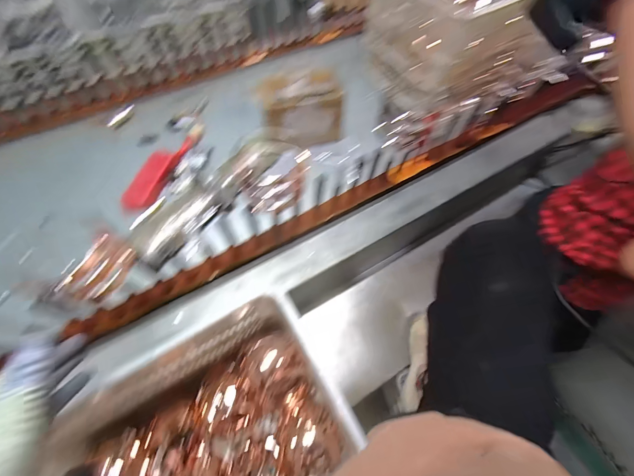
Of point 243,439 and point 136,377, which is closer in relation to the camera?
point 136,377

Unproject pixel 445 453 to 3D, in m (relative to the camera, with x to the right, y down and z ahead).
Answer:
(0.138, 0.229, 0.298)

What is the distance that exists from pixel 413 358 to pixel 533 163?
2.408 ft

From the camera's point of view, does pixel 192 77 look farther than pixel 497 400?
Yes

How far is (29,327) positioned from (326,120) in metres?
0.70

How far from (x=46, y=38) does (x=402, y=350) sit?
120.6 cm

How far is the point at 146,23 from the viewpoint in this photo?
73.1cm

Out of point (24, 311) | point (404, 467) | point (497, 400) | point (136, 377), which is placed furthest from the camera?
point (136, 377)

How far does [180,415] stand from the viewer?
1.995 feet

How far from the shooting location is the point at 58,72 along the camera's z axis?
0.74m

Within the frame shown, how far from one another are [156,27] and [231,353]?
850 mm

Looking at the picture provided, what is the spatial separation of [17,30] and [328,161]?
2.603 feet

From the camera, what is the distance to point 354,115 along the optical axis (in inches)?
40.15

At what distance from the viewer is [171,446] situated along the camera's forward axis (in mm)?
590

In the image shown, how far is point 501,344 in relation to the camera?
39.8 centimetres

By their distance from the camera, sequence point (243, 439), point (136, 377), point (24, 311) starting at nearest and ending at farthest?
point (24, 311), point (136, 377), point (243, 439)

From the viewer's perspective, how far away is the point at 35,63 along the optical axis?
2.311 ft

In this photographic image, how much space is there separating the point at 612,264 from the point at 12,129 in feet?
4.73

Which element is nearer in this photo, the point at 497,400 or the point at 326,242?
the point at 497,400

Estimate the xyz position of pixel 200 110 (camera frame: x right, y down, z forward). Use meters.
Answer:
(-0.346, -0.381, 0.849)

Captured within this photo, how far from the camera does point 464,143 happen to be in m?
0.78

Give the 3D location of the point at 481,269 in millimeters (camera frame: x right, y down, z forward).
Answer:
(248, 47, 421)

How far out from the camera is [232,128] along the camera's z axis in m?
0.82
